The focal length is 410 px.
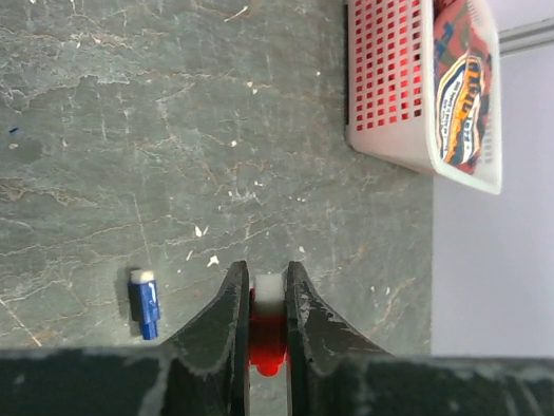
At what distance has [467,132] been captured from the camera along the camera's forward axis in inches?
20.84

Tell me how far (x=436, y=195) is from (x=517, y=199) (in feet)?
0.403

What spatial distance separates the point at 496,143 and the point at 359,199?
0.949 feet

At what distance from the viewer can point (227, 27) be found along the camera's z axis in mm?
314

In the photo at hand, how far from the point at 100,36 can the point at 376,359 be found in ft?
0.822

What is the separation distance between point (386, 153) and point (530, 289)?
1.275ft

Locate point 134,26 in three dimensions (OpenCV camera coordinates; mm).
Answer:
(-86, -109, 249)

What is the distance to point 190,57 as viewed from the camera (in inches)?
11.17

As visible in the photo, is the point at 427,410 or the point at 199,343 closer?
the point at 427,410

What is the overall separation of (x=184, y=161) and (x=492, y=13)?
1.853 ft

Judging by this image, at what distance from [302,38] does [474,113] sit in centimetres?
27.8

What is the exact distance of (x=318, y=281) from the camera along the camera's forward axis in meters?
0.402

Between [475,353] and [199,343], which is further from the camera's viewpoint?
[475,353]

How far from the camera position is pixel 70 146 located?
8.48 inches

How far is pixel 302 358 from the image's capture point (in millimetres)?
69

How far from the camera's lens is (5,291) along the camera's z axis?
0.188 meters

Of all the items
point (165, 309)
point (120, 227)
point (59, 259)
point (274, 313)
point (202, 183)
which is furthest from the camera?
point (202, 183)

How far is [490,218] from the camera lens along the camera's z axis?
0.674 m

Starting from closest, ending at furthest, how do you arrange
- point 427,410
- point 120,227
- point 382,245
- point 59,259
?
1. point 427,410
2. point 59,259
3. point 120,227
4. point 382,245

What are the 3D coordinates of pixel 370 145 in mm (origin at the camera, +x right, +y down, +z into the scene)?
(98, -66, 434)

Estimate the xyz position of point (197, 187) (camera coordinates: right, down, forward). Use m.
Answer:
(-0.055, -0.014, 0.284)

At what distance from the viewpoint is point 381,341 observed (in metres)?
0.513

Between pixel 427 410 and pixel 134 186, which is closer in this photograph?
pixel 427 410
